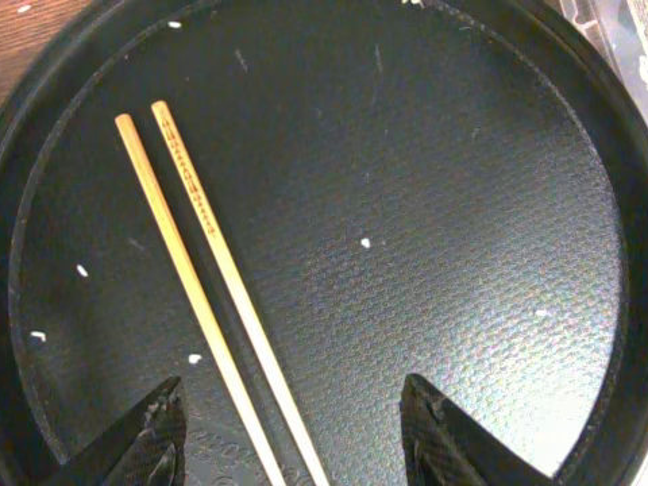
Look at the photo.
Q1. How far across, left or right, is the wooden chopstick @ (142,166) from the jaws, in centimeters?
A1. left: 8.0 centimeters

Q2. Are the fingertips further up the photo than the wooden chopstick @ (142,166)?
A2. no

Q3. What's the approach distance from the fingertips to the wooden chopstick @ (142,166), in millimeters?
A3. 148 millimeters

